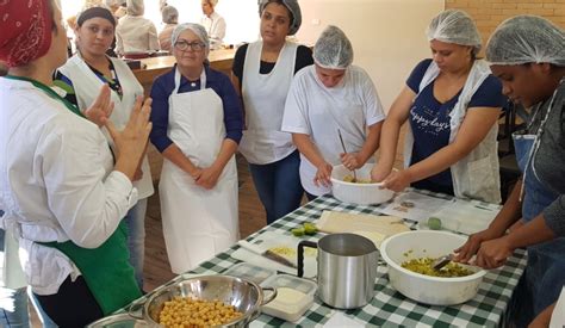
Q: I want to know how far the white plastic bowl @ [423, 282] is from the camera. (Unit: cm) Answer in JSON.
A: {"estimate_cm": 261.4}
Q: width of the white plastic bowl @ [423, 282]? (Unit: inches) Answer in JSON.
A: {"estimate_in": 13.6}
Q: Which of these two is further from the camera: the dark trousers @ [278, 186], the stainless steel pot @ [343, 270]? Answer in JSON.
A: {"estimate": "dark trousers"}
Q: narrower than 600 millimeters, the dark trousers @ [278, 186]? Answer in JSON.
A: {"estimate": true}
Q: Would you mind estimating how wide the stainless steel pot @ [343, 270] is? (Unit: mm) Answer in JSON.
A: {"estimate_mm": 213}
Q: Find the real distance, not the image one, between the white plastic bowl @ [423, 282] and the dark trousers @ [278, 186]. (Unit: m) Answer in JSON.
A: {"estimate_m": 1.725}
